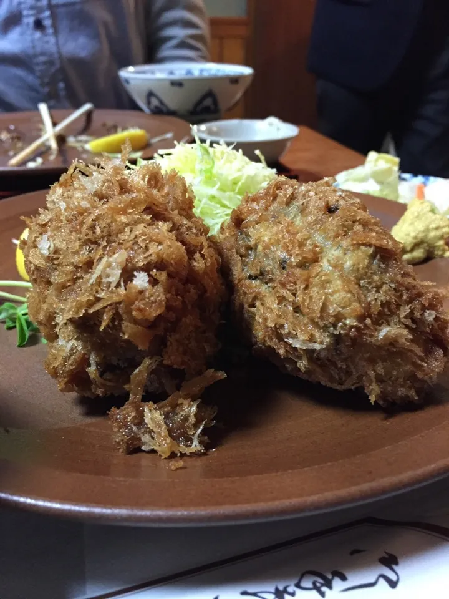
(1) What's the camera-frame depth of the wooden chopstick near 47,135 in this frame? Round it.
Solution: 65cm
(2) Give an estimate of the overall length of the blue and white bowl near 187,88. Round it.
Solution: 10cm
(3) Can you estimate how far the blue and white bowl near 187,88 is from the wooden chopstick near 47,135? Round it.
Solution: 12cm
